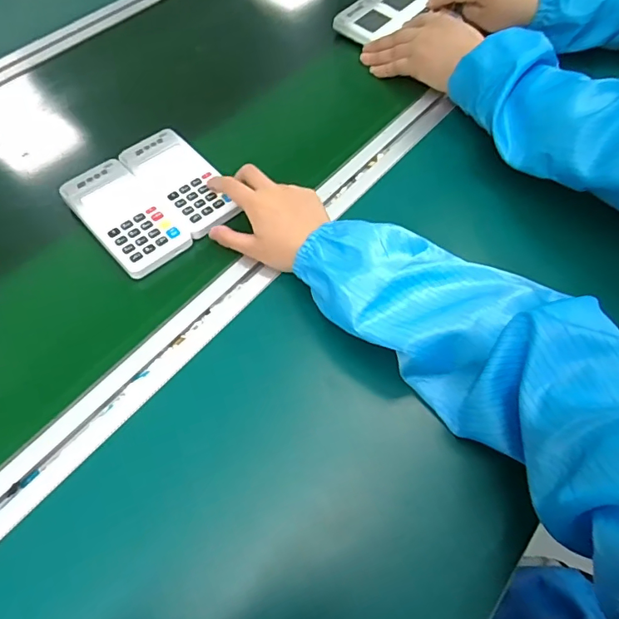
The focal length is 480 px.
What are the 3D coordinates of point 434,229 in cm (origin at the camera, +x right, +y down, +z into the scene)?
(16.1, -10.3, 62.2)

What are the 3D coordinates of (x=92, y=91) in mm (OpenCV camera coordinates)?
(-285, -286, 634)

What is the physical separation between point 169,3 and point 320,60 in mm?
222

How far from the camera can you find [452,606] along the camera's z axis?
35.4cm

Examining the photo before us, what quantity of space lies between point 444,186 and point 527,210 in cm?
11.0

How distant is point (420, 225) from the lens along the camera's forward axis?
24.89 inches

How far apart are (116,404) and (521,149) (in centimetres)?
46.0

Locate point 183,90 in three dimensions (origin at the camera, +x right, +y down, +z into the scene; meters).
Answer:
(-0.171, -0.297, 0.654)

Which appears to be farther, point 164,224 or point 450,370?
point 164,224

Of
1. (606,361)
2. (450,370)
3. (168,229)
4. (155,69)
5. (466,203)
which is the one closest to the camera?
(606,361)

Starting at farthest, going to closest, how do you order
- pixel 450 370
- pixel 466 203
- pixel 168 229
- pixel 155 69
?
1. pixel 155 69
2. pixel 466 203
3. pixel 168 229
4. pixel 450 370

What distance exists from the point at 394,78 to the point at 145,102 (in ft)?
1.09

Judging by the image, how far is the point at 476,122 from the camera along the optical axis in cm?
56.2

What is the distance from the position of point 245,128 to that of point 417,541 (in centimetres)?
51.1

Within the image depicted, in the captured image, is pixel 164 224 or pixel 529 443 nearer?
pixel 529 443

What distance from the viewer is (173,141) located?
1.727 ft

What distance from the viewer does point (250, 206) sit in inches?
17.63

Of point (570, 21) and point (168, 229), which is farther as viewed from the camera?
point (570, 21)

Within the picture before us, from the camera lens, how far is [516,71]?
489 millimetres

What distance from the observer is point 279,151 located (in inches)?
23.21

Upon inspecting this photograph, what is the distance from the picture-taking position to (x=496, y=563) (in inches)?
14.06

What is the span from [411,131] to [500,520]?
0.44m

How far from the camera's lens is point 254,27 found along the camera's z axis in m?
0.67
